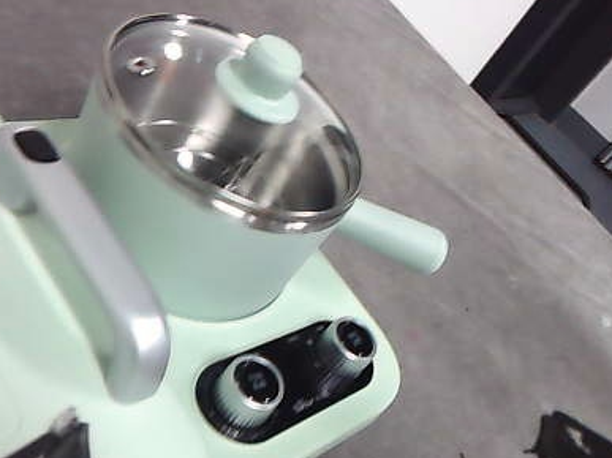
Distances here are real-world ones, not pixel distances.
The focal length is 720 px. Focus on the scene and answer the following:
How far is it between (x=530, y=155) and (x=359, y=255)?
451 mm

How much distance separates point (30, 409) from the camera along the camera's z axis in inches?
11.20

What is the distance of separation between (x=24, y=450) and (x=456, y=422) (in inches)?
18.79

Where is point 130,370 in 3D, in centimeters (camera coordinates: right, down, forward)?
(-7.3, 5.9, 29.7)

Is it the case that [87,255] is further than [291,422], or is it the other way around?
[291,422]

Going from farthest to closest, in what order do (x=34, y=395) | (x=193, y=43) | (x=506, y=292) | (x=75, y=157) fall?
(x=506, y=292)
(x=193, y=43)
(x=75, y=157)
(x=34, y=395)

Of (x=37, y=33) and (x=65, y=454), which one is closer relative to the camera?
(x=65, y=454)

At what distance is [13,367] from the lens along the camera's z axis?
0.293m

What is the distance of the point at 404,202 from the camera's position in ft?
2.386

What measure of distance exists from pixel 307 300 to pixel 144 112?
0.161 meters

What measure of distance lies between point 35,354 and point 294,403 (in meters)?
0.150

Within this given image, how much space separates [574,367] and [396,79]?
1.394ft

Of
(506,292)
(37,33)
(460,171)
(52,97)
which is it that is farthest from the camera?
(460,171)

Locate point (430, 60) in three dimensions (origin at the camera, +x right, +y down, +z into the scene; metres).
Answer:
(0.176, -0.237, 1.024)

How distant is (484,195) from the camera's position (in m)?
0.827

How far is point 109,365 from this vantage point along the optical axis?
0.304 m

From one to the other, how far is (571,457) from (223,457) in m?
0.273

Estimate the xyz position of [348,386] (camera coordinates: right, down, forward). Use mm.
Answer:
(26, 95, 426)

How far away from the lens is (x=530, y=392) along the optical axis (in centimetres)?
61.7

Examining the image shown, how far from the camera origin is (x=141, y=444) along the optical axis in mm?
298

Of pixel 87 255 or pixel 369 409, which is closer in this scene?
pixel 87 255

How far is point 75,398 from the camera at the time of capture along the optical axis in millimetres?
296

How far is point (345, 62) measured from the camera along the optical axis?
2.876 feet
